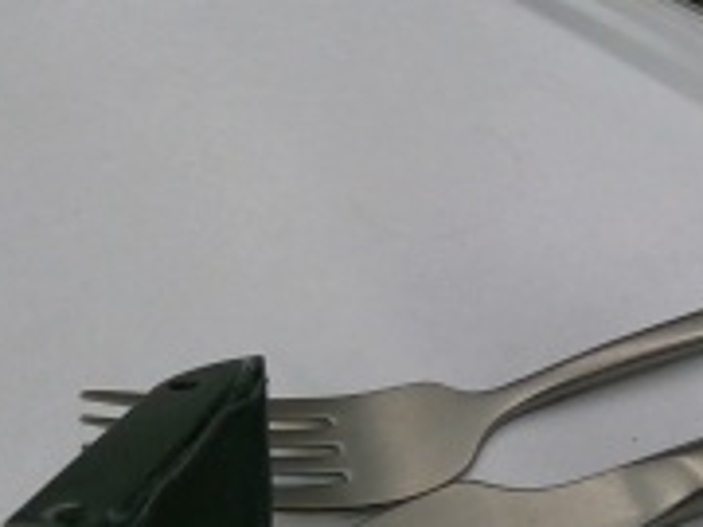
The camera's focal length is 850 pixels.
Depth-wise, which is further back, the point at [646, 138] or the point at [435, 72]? the point at [435, 72]
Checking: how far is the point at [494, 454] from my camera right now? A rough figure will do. roughly 0.14 m
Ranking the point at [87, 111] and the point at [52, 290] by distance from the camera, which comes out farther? the point at [87, 111]
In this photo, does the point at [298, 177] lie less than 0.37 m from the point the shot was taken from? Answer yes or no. yes
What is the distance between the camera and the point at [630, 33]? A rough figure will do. roughly 0.22 m
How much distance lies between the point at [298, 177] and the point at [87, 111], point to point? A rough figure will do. roughly 0.07 m
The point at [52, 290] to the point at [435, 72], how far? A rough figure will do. roughly 0.11 m
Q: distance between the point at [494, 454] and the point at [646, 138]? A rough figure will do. roughly 0.09 m
